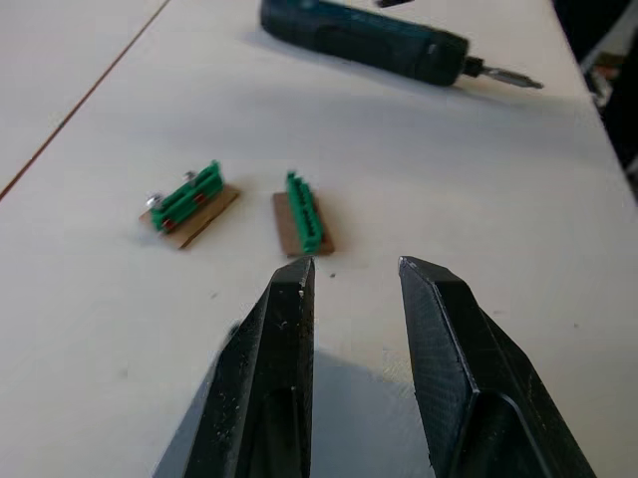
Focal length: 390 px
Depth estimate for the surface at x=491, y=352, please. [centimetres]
The surface at x=491, y=352 sits about 6.4 cm away.
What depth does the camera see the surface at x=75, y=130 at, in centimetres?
Close to 24.6 cm.
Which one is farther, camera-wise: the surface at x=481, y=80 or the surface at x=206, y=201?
The more distant is the surface at x=481, y=80.
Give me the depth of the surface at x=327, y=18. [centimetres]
The surface at x=327, y=18 sits about 29.8 cm away.
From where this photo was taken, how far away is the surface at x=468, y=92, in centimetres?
Somewhere near 31.9 cm.
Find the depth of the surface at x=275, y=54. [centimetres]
I'd estimate 31.5 cm.
